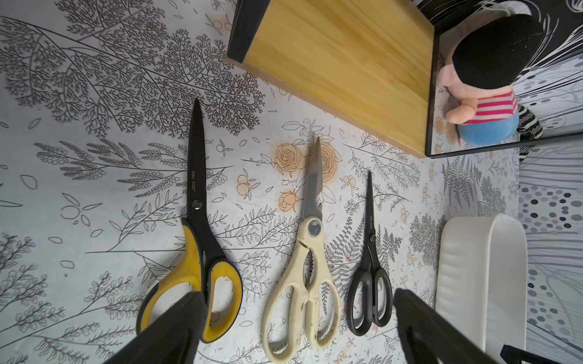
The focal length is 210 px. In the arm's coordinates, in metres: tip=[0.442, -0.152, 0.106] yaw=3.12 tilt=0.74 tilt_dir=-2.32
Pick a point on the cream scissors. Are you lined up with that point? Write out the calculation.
Cream scissors: pixel (310, 234)
Where the gripper would land, going straight down: (238, 252)
Error right in the image ≈ 0.065 m
Error up in the image ≈ 0.010 m
Image right, in the arm's axes = (cos(yaw), sin(yaw)) = (cos(3.12), sin(3.12)) = (-1.000, 0.022)
Image up, in the arm's axes = (-sin(yaw), cos(yaw)) = (-0.022, -1.000)
Move = error right × image right + error up × image up = 0.065 × (-1.000, 0.022) + 0.010 × (-0.022, -1.000) = (-0.065, -0.009) m
Goal = tip + move = (0.442, -0.152) + (-0.065, -0.009) = (0.377, -0.161) m
Distance to move = √((-0.065)² + (-0.009)²) = 0.066 m
Lined up (within 0.02 m)? 0.066 ≥ 0.02, so no
